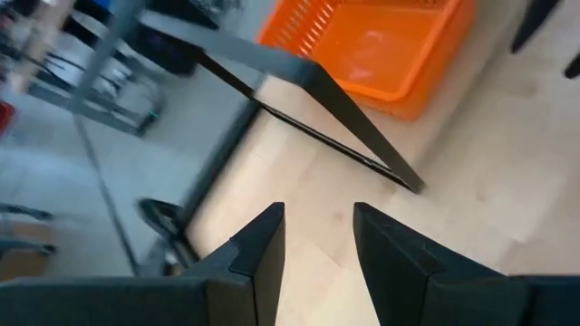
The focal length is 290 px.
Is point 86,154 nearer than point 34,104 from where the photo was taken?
Yes

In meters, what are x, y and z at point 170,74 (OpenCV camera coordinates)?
(-1.069, -0.803, 2.571)

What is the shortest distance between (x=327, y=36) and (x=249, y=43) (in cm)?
20.1

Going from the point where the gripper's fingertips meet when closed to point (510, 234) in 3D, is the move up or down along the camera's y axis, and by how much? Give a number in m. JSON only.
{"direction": "down", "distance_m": 0.030}

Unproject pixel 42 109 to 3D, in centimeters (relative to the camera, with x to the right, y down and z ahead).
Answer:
(-383.1, -86.9, 444.3)

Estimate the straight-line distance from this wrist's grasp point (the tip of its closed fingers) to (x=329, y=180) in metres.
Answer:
0.196

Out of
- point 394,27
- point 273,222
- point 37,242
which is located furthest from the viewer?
point 37,242

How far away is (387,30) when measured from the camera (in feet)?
0.906

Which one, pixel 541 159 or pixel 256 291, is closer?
pixel 256 291

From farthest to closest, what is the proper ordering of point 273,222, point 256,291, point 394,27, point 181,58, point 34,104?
1. point 34,104
2. point 181,58
3. point 394,27
4. point 273,222
5. point 256,291

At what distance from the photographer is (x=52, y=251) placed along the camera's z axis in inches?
102.95

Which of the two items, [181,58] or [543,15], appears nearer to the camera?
[543,15]

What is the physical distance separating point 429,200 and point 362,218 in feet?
0.580

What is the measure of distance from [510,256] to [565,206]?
0.048 meters

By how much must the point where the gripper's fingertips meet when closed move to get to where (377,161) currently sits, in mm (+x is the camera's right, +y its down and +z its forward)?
(58, -22, 126)

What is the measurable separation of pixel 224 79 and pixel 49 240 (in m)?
3.359

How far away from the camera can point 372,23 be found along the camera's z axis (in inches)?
11.30

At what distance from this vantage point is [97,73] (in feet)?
7.168

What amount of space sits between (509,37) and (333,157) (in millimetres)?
184

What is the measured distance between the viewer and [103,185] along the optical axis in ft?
8.395

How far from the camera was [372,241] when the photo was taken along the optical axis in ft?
0.284

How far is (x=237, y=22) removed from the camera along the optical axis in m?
2.257

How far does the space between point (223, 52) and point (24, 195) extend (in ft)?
15.714

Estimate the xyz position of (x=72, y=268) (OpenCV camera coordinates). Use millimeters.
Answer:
(-1786, 837, 2363)

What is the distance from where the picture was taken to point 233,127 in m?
0.387

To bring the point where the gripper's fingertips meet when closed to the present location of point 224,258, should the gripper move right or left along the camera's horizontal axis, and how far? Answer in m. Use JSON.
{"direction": "left", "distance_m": 0.025}

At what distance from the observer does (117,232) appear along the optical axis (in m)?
2.175
